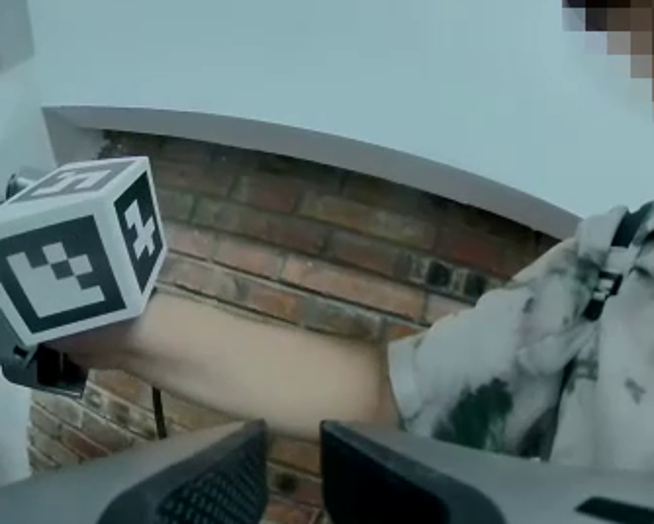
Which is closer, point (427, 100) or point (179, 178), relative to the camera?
point (427, 100)

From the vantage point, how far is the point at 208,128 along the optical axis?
39.3 cm

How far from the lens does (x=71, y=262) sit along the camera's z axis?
9.4 cm

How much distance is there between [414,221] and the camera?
49.2cm

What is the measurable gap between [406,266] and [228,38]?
45.9 cm

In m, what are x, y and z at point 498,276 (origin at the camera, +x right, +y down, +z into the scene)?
(0.297, 0.024, 0.482)

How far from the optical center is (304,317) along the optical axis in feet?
1.54

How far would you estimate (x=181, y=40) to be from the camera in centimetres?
37.6

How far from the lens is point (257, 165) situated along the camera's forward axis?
50.3 cm

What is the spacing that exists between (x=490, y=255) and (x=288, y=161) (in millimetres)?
387

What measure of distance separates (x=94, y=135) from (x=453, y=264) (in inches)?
29.91

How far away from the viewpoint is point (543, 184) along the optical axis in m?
0.35

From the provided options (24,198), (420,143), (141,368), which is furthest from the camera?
(420,143)

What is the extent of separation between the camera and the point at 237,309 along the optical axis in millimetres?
469

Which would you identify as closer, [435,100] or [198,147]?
[435,100]

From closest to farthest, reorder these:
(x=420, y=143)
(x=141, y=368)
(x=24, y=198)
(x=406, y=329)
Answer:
(x=24, y=198), (x=141, y=368), (x=420, y=143), (x=406, y=329)

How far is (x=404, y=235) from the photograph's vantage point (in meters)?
0.49

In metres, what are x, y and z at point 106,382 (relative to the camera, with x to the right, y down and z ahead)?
(-0.408, 0.227, 0.440)

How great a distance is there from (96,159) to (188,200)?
10.63 inches

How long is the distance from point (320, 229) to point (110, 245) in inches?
15.69

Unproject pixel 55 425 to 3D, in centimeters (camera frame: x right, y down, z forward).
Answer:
(-56.4, 34.7, 42.1)

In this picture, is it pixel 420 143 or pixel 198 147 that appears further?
pixel 198 147

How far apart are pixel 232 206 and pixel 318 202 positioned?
0.493 feet
